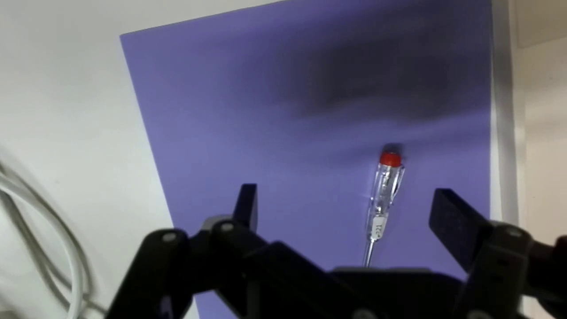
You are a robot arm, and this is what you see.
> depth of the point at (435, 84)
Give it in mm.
About 236 mm
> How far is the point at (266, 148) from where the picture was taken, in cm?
About 25.8 cm
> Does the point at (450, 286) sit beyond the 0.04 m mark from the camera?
Yes
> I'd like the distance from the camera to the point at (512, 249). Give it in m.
About 0.100 m
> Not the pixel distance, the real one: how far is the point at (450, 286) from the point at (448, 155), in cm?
About 18.3 cm
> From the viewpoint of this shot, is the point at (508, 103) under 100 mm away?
No
